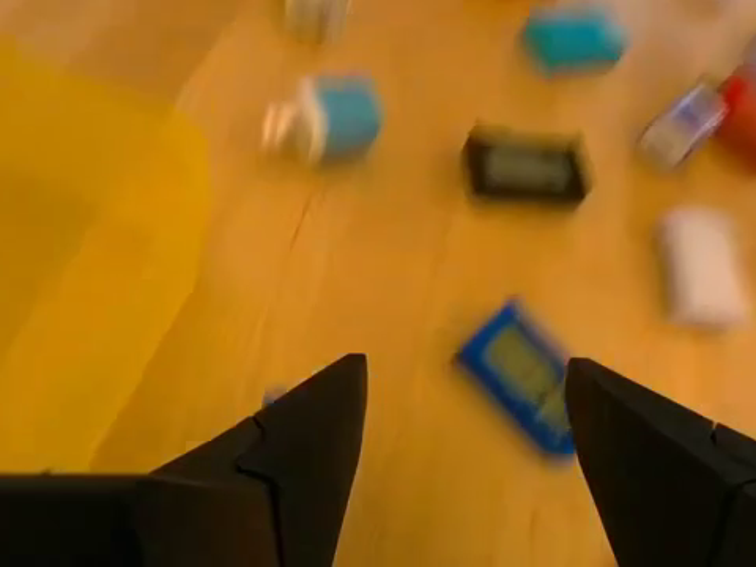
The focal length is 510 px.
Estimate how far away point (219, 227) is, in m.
0.213
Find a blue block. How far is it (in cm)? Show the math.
Pixel: (520, 375)
Edge pixels: (504, 413), (561, 359)
Span in the image = √((561 − 504)² + (413 − 359)²) = 79 px
Actual span ≈ 3.5 cm
Depth = focal length × actual span ÷ span in the image = 510 × 3.5 ÷ 79 = 22.6 cm
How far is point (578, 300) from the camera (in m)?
0.249
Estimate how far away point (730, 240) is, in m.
0.275
